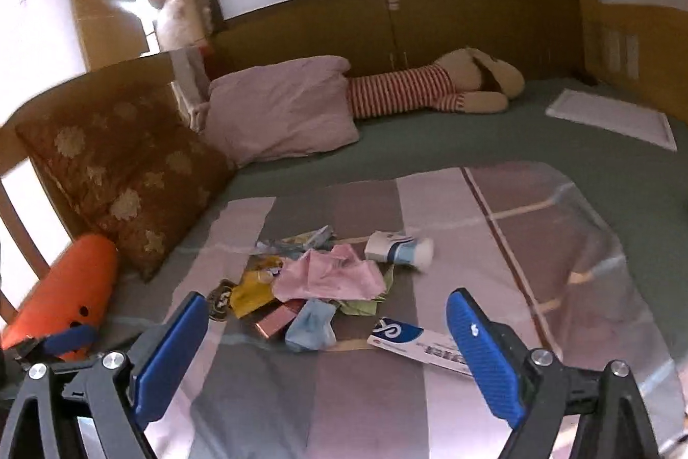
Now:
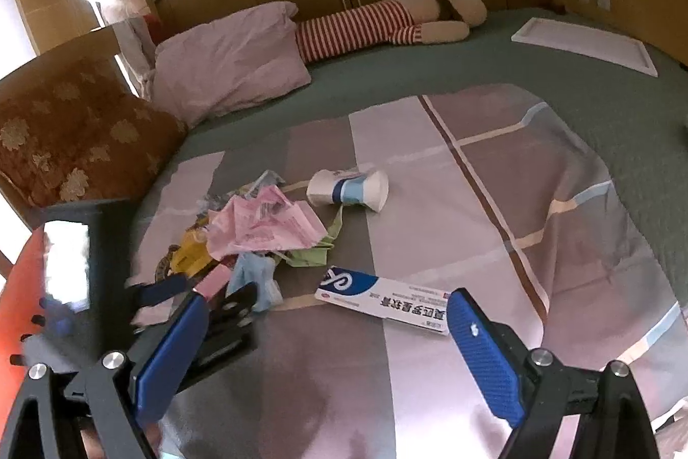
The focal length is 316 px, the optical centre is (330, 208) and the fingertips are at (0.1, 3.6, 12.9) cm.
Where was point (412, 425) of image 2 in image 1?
[444, 451]
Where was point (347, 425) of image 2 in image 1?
[386, 449]
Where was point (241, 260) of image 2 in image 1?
[309, 305]
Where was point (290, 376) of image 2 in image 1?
[338, 406]
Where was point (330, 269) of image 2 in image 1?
[381, 319]
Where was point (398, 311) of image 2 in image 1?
[440, 358]
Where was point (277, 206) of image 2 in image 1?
[347, 262]
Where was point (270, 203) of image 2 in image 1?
[341, 259]
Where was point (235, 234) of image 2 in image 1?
[307, 281]
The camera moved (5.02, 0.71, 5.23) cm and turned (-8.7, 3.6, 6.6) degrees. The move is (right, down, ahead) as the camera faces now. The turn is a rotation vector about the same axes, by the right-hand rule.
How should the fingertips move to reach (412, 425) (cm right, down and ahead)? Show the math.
Match in image 1: (444, 451)
Lens distortion: too large to triangulate
Estimated depth ≈ 20.3 cm
Right of the camera ≈ 6.6 cm
Down from the camera ≈ 17.5 cm
Offset = (right, down, depth) - fingertips = (6.6, 17.5, 20.3) - (0.1, 3.6, 12.9) = (6.5, 13.9, 7.4) cm
Between the fingers? no
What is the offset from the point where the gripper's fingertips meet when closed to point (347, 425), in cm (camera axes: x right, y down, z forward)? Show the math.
Match in image 1: (386, 449)
Lens distortion: too large to triangulate
Estimated depth ≈ 21.8 cm
Right of the camera ≈ 1.5 cm
Down from the camera ≈ 18.2 cm
Offset = (right, down, depth) - fingertips = (1.5, 18.2, 21.8) - (0.1, 3.6, 12.9) = (1.4, 14.6, 8.9) cm
Between the fingers? no
